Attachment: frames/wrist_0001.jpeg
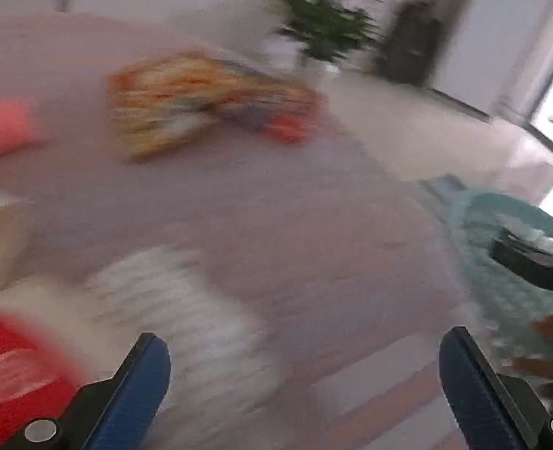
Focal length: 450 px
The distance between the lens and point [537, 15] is 211.8 cm.
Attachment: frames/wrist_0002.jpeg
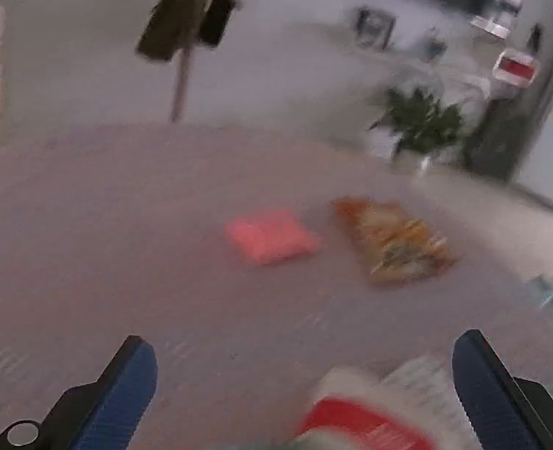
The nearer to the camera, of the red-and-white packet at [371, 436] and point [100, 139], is the red-and-white packet at [371, 436].
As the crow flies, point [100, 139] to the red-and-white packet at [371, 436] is 35.4 cm.
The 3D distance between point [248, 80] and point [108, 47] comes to 60.9 cm.
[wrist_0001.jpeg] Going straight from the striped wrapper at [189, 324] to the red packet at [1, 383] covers 7.2 cm.
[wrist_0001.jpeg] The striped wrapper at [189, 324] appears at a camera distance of 16.0 cm.
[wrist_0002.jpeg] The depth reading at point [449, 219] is 46.0 cm.
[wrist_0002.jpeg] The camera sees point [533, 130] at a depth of 245.8 cm.
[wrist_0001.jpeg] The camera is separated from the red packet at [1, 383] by 10.6 cm.
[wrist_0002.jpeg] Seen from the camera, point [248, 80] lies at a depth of 185.6 cm.
